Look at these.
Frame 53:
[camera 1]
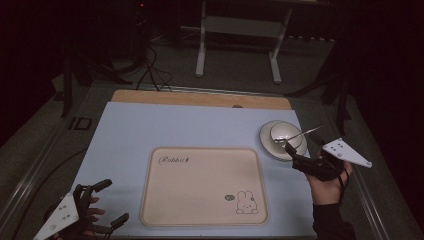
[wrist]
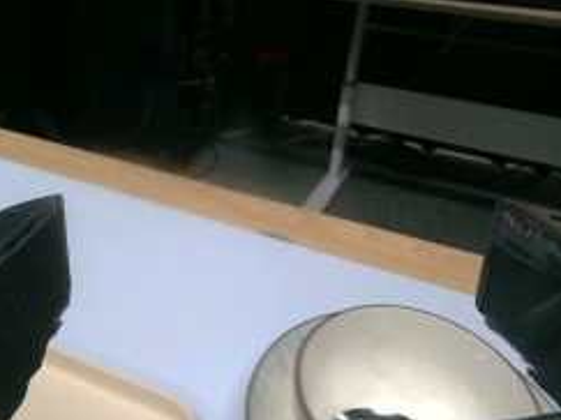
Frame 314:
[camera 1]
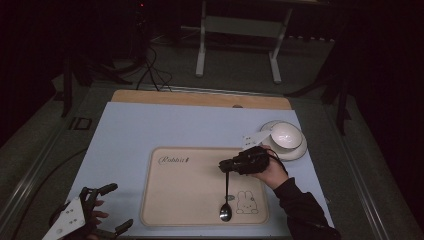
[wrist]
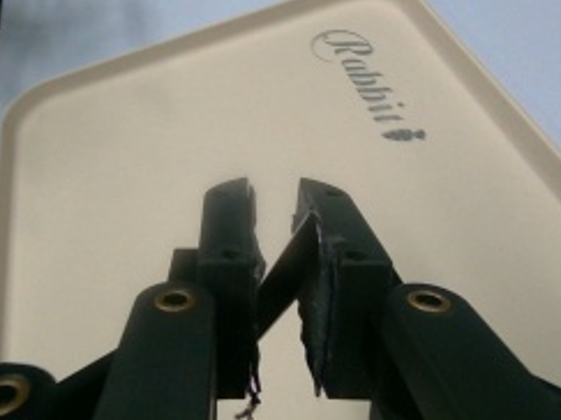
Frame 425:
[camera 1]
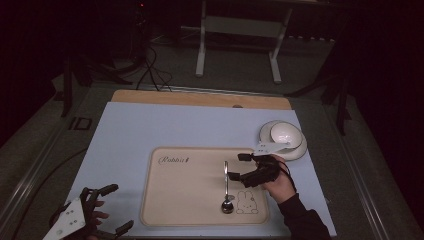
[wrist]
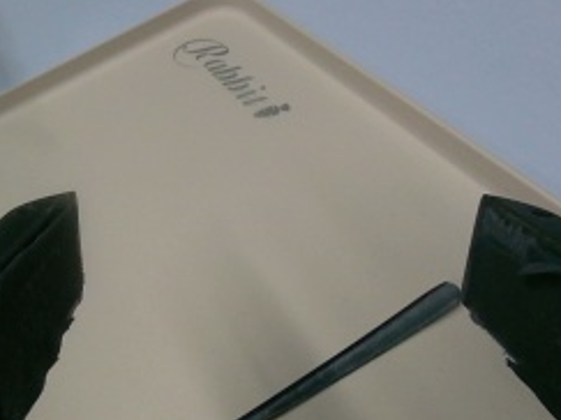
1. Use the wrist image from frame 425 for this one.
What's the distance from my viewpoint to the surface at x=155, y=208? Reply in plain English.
I'd say 0.25 m.
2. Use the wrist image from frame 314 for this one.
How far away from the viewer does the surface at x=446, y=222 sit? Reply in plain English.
Looks like 0.23 m.
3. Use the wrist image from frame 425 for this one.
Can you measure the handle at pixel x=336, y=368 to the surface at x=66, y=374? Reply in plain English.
Just about 0.11 m.
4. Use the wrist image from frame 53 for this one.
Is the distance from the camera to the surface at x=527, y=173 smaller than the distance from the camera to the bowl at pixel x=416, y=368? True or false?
false
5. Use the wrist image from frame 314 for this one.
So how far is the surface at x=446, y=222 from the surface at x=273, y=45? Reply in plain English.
About 0.16 m.
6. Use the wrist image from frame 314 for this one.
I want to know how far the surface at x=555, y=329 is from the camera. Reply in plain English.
About 0.20 m from the camera.
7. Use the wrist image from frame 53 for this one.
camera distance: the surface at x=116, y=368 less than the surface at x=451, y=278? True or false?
true
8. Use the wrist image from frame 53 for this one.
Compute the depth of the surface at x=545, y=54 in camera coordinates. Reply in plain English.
It's about 1.68 m away.
